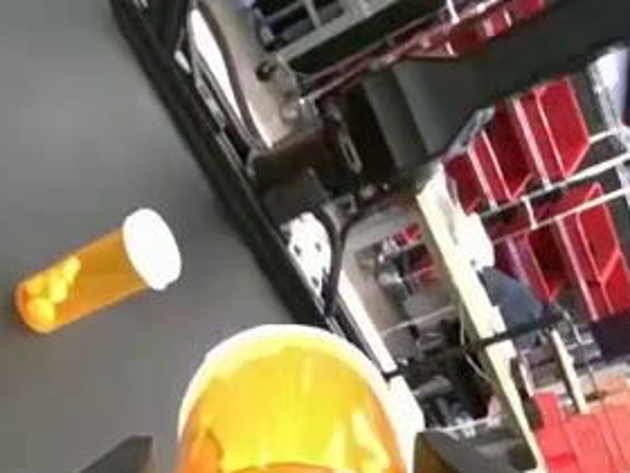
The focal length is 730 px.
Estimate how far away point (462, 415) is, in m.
3.443
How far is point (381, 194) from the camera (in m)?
0.502
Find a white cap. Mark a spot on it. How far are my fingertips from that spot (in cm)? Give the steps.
Where the fingertips would meet: pixel (280, 460), depth ~ 10.9 cm
White cap: pixel (149, 242), depth ~ 26.1 cm
Ahead = object depth - fingertip depth = 26.1 - 10.9 = 15.2 cm
Right of the fingertips ~ -3.2 cm
Down from the fingertips ~ -5.2 cm
Straight-line distance = sqrt(ahead**2 + right**2 + down**2) = sqrt(15.2**2 + (-3.2)**2 + (-5.2)**2) = 16.4 cm
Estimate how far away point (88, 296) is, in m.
0.272
